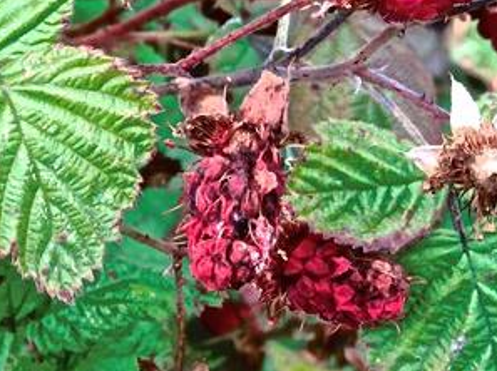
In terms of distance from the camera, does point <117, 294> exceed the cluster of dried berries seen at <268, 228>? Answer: yes
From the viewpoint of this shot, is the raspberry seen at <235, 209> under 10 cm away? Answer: no
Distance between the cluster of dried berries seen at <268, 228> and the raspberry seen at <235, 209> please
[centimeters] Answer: 0.6 cm
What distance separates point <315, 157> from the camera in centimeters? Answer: 25.8 cm
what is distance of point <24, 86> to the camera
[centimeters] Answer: 25.4 cm
